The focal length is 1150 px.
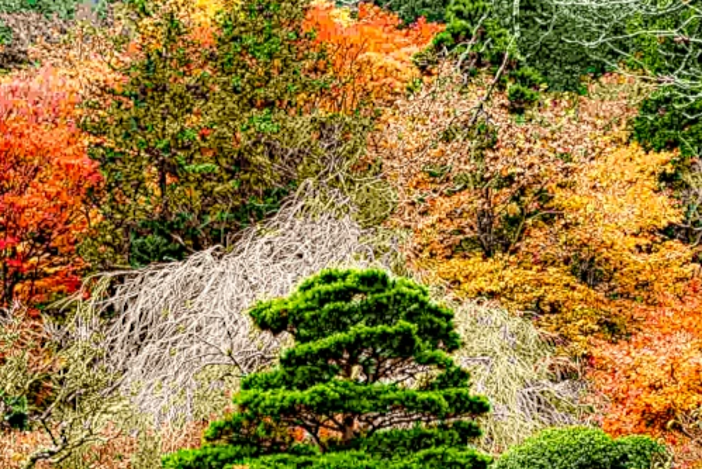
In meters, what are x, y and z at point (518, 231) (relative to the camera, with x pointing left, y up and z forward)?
(-2.01, 0.03, 13.85)

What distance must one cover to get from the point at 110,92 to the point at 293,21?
2.86 meters

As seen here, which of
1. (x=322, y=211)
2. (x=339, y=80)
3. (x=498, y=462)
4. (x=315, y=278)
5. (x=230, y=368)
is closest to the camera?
(x=498, y=462)

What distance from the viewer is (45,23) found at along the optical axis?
26.3m

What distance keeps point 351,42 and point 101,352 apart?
10.1m

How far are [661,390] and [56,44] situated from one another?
60.8 feet

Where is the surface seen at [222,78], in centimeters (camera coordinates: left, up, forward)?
(165, 201, 1488)

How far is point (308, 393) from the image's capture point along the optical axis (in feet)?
25.6

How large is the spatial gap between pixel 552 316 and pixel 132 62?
6109 mm

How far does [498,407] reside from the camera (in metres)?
10.3

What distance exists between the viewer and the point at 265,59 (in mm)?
15313

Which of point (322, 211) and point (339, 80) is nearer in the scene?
point (322, 211)

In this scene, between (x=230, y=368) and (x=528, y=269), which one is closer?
(x=230, y=368)

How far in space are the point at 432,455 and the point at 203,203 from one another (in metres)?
7.05

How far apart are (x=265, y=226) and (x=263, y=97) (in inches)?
98.9

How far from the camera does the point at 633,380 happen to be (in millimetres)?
10344

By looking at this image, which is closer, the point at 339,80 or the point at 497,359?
the point at 497,359

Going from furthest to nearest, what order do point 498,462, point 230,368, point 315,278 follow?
point 230,368 > point 315,278 > point 498,462

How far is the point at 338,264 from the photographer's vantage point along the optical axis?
1162 cm

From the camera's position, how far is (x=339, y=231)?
1235 cm

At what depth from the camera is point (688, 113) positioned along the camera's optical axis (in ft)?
57.7

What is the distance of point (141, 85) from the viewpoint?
14237 millimetres

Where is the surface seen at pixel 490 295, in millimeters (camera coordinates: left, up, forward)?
(-1621, -705, 13425)
